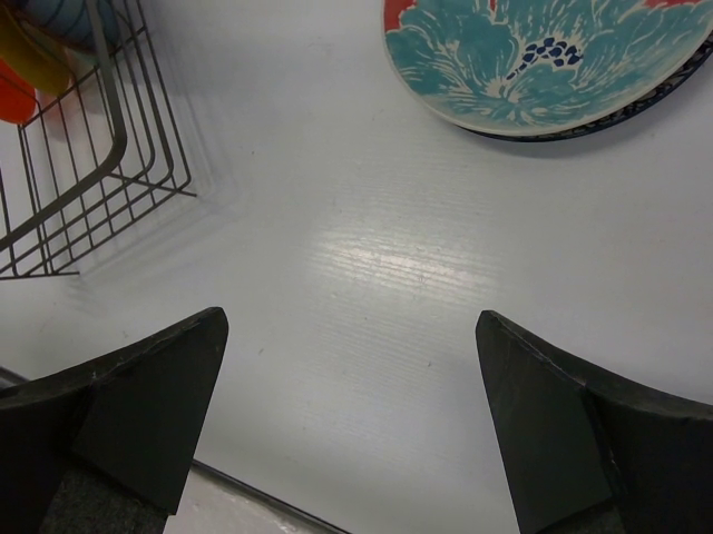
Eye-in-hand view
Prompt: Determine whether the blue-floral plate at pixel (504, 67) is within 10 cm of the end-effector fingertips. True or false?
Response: False.

